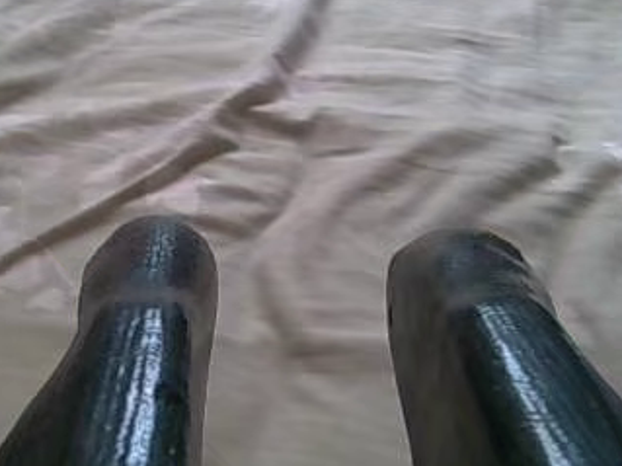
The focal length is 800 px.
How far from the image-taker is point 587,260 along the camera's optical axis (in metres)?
0.393

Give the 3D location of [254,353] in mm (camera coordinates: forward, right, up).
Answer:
(336, -25, -52)

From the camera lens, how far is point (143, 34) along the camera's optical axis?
1.591 feet

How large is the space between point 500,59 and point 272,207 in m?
0.200

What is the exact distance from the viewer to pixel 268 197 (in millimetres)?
400

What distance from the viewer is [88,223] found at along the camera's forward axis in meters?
0.376

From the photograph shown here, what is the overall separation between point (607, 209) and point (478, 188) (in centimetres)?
6.6

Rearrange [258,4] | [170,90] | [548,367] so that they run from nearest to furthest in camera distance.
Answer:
1. [548,367]
2. [170,90]
3. [258,4]

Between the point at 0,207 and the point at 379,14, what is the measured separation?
0.925 ft

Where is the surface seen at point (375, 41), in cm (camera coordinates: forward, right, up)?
(50.5, 3.9, 12.2)

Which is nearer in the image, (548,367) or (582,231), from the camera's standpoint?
(548,367)

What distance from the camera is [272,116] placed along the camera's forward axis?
17.46 inches

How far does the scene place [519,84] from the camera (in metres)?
0.487

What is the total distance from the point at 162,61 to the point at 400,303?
0.397 metres

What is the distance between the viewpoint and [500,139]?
446 millimetres

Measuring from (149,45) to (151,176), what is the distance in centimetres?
11.6

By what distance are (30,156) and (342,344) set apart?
192 millimetres

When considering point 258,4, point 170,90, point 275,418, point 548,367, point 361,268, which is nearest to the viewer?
point 548,367

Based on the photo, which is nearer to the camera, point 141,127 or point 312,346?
point 312,346

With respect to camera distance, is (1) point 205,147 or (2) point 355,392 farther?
(1) point 205,147

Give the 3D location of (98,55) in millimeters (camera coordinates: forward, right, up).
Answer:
(467, -130, 108)

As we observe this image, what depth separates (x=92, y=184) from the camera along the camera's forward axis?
1.291 ft

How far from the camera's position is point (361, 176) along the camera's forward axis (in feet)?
1.368
